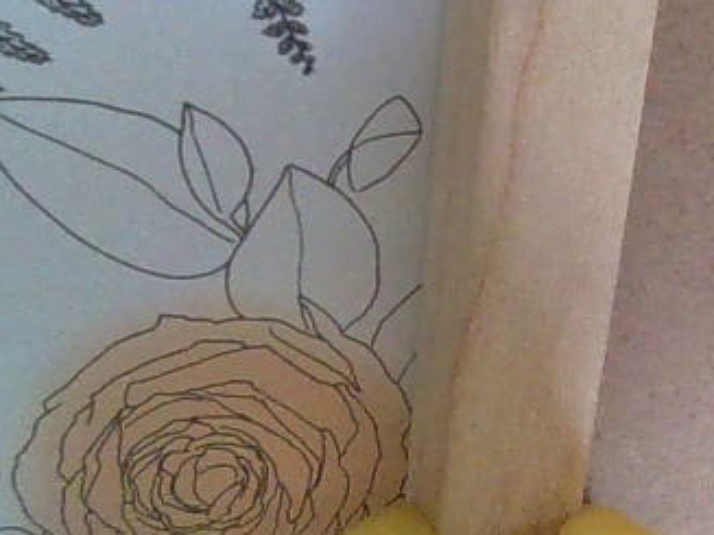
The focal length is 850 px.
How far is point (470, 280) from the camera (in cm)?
8.0
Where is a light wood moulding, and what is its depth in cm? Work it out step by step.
Location: (546, 114)
Edges: (430, 230), (621, 248)
Size in pixels = √((621 - 430)² + (248 - 230)²) = 192 px
True size ≈ 1.9 cm
Depth = focal length × true size / size in pixels = 850 × 1.9 / 192 = 8.4 cm
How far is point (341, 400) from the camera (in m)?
0.092
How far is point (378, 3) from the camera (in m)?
0.080
